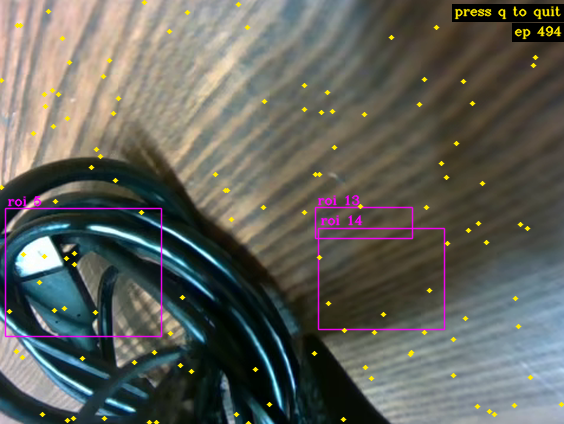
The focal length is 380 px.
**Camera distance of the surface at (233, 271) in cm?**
9.1 cm

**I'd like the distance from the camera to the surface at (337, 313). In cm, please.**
9.3 cm

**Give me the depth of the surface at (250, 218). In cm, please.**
8.8 cm

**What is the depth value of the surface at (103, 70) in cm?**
8.2 cm

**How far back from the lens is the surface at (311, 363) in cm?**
7.6 cm

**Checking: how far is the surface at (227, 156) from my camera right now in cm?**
8.1 cm

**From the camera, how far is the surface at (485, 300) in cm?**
7.4 cm

